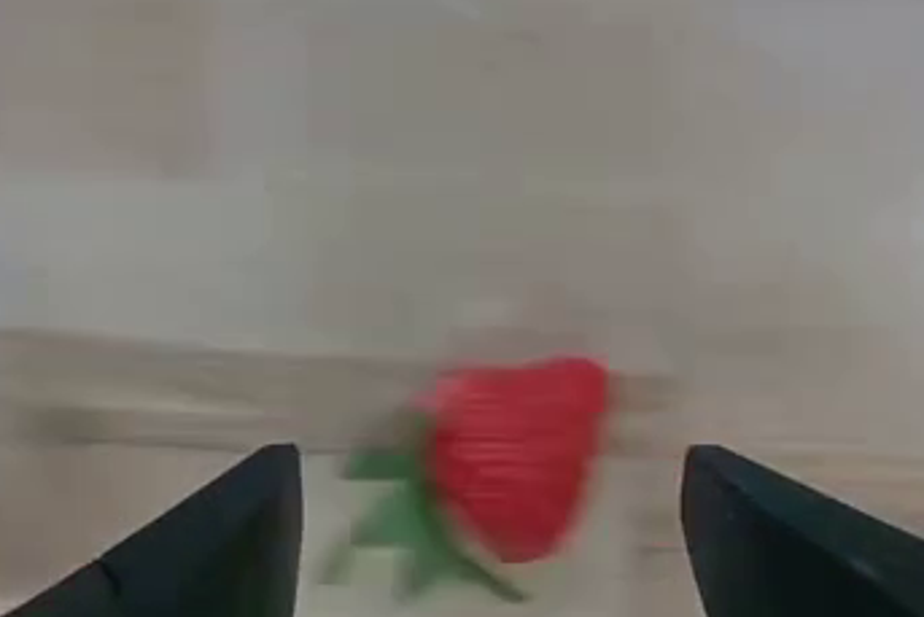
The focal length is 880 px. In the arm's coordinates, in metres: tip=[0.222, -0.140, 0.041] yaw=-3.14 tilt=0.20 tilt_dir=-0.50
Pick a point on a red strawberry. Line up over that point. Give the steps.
Red strawberry: pixel (518, 416)
Going straight down, the gripper lands at: (532, 406)
Error right in the picture ≈ -0.002 m
Error up in the picture ≈ -0.001 m
Picture right, in the arm's axes = (cos(yaw), sin(yaw)) = (cos(-3.14), sin(-3.14)) = (-1.000, -0.002)
Picture up, in the arm's axes = (-sin(yaw), cos(yaw)) = (0.002, -1.000)
Move = error right × picture right + error up × picture up = -0.002 × (-1.000, -0.002) + (-0.001) × (0.002, -1.000) = (0.002, 0.001) m
Target = tip + move = (0.222, -0.140) + (0.002, 0.001) = (0.224, -0.139) m
Length of the move = √(0.002² + 0.001²) = 0.002 m
Lined up already (within 0.02 m)? 0.002 < 0.02, so yes
